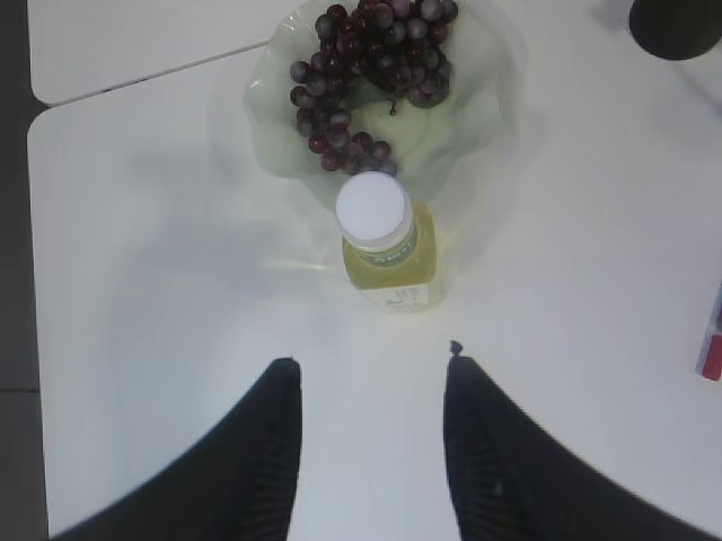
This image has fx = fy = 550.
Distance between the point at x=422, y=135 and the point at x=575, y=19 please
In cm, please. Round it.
18 cm
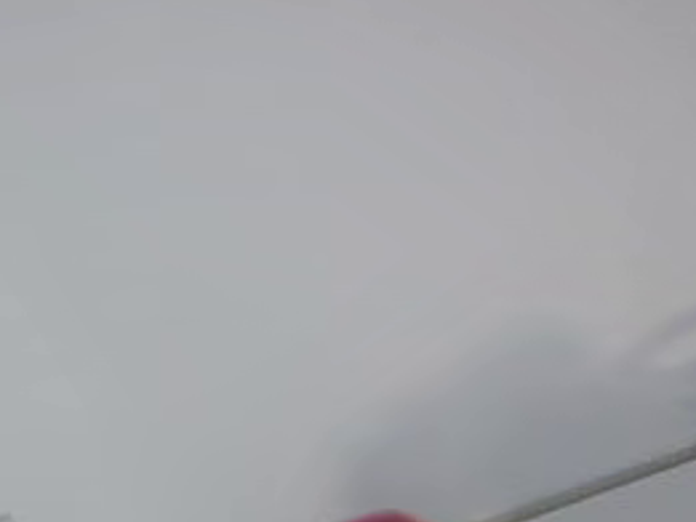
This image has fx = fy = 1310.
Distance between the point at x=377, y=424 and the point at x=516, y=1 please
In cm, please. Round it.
28 cm
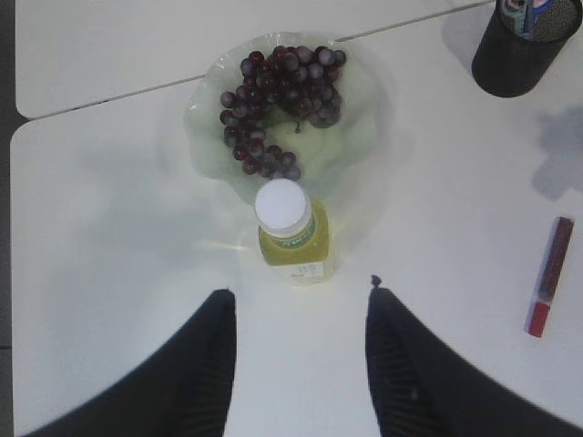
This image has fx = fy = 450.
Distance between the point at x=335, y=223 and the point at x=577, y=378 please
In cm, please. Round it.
28 cm
